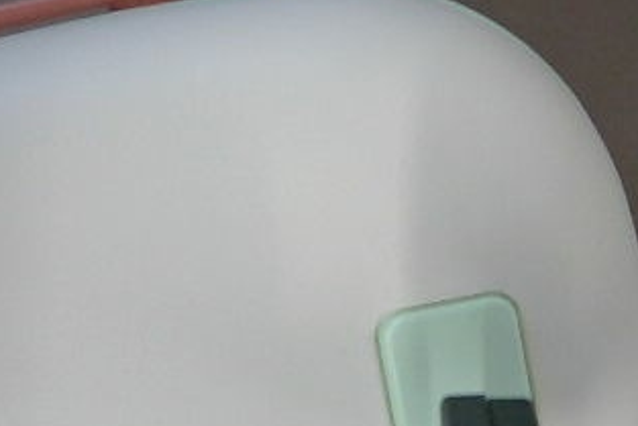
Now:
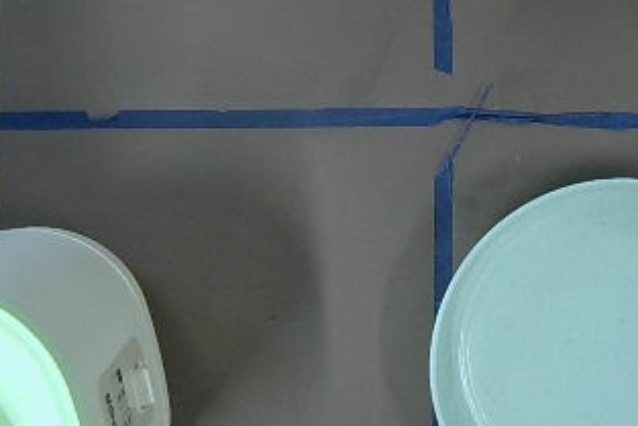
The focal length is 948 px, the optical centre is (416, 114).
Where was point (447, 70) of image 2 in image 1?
out of view
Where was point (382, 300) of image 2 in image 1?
out of view
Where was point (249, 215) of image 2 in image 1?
out of view
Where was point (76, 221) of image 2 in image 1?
hidden
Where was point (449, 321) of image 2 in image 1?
out of view
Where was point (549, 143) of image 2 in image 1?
out of view
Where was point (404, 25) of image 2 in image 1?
out of view
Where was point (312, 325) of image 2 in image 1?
out of view
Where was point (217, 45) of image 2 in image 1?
out of view
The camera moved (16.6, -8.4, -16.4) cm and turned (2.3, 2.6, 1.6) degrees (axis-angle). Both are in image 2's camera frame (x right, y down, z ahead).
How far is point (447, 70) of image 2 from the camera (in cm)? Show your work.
Match in image 1: out of view, so can't triangulate
Estimated depth: about 51.2 cm
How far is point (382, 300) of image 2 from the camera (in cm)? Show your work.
Match in image 1: out of view, so can't triangulate
Estimated depth: about 52.2 cm
